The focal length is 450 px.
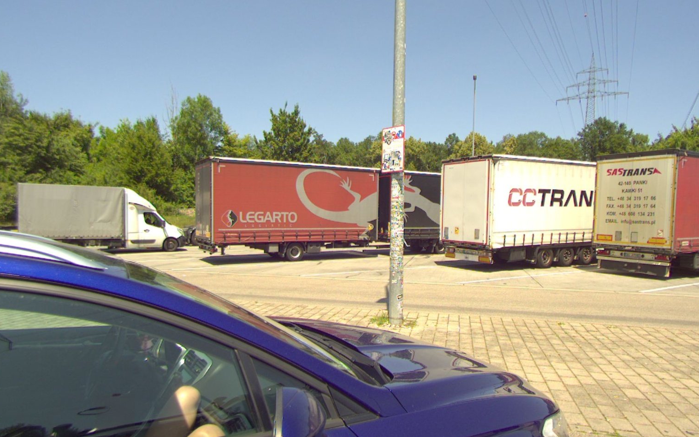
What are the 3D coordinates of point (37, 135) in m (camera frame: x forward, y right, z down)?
(35.58, -24.83, -6.32)

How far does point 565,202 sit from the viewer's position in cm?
1826

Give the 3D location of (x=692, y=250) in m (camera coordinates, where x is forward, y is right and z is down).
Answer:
(15.58, 11.52, 1.04)

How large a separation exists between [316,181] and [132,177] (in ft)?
74.4

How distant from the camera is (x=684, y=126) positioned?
40267mm

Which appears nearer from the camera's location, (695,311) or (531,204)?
(695,311)

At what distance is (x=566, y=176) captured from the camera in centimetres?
1826

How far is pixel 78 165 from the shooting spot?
38081 mm

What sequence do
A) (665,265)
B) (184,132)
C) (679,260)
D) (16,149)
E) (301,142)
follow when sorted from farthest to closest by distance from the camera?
(301,142), (184,132), (16,149), (665,265), (679,260)

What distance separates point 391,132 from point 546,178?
42.6 ft

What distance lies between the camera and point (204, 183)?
1715 cm

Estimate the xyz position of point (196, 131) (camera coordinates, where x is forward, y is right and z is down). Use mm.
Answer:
(40167, -13580, -7400)

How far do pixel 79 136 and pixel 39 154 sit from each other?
8.20 meters

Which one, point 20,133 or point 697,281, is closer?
point 697,281

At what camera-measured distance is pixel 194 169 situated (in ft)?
61.9

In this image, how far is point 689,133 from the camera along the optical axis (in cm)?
3873

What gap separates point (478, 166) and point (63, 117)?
43192 mm

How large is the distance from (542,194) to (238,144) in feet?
105

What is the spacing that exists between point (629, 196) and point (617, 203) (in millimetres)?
443

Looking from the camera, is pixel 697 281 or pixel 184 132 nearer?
pixel 697 281

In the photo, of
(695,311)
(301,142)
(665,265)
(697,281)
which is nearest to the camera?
(695,311)

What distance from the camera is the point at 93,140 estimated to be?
43.2m

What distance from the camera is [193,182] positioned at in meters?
19.2
